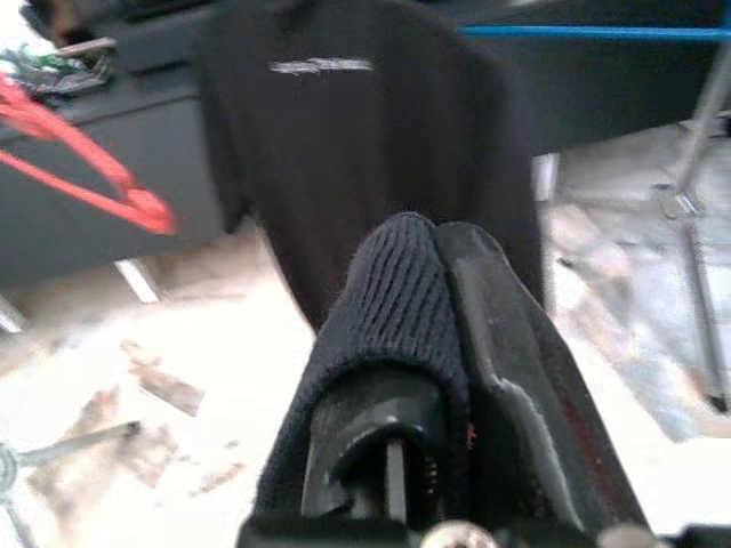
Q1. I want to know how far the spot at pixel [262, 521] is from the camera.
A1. About 5.6 centimetres from the camera.

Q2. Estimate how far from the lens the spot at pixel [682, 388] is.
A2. Somewhere near 89.1 centimetres.

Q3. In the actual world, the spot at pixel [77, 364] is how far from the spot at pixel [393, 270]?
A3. ~137.5 centimetres

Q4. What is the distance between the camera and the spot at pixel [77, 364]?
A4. About 119.2 centimetres from the camera.

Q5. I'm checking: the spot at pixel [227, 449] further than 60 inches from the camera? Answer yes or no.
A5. No.

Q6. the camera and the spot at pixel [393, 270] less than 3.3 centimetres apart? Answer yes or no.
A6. No.

